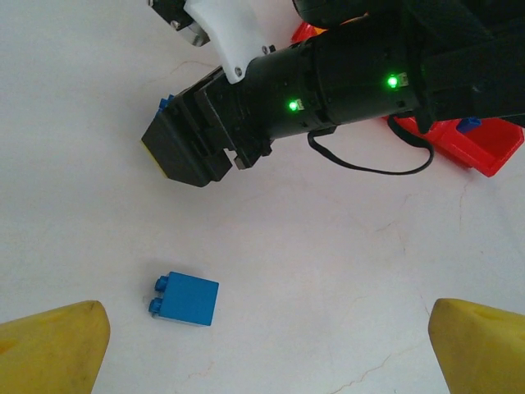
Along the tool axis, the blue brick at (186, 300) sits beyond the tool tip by 0.107 m.
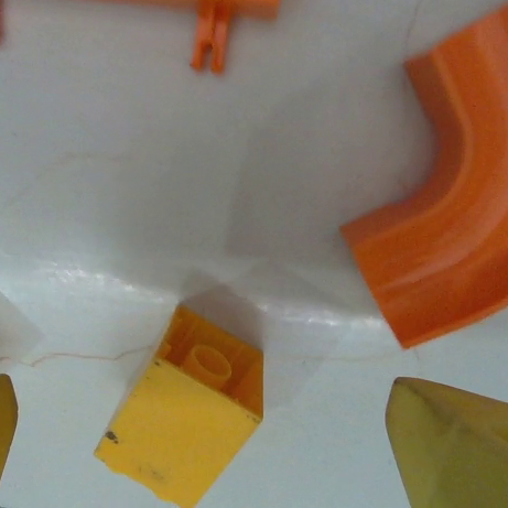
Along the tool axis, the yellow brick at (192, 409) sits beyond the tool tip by 0.010 m.
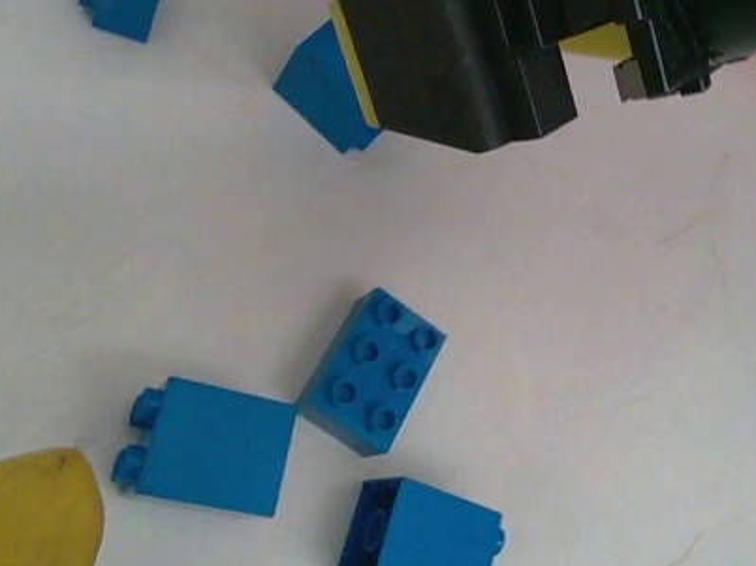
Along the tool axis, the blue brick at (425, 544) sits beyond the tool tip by 0.089 m.
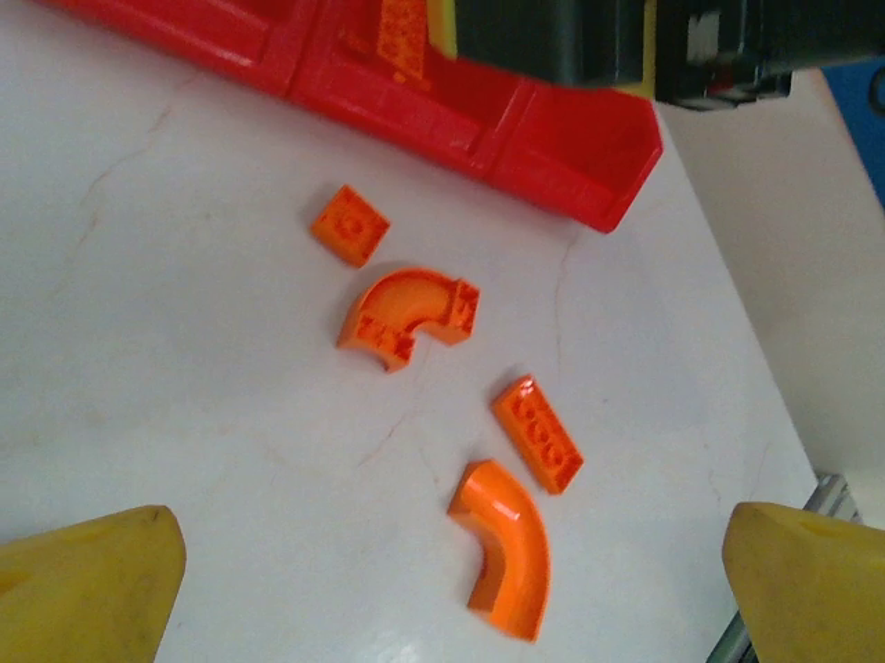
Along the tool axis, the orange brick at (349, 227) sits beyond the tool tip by 0.202 m.
